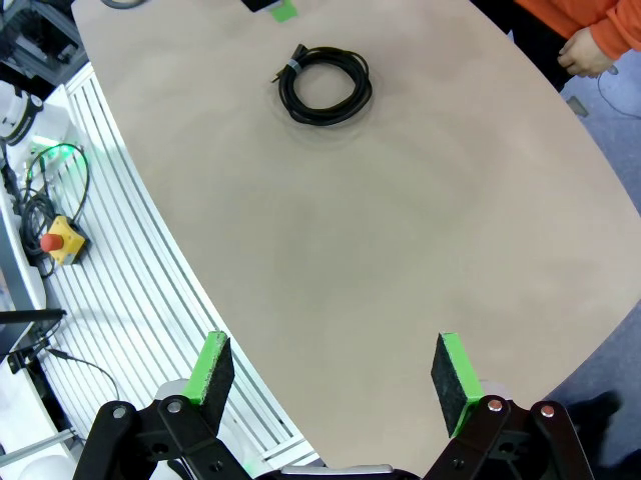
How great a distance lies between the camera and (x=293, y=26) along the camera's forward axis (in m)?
0.496

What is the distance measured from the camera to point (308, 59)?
0.476 metres

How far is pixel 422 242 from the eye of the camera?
1.466ft

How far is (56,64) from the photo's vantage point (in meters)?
1.434

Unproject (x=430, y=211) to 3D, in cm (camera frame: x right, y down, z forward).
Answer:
(13.7, -4.4, 44.9)

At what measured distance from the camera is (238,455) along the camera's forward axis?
577 millimetres

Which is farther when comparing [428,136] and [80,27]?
[80,27]

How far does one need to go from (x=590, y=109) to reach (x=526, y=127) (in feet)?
4.267

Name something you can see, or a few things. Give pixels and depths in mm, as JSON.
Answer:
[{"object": "red button", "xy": [59, 243], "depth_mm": 600}]

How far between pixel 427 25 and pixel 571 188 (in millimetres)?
323

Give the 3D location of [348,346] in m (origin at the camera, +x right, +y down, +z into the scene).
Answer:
(0.032, 0.126, 0.447)

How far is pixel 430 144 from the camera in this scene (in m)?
0.455

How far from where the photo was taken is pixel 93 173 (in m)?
0.684

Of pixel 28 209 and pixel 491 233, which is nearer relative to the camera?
pixel 491 233

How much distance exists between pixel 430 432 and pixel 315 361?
0.597ft

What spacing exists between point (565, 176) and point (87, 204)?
2.931 feet

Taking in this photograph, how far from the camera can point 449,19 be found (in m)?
0.467
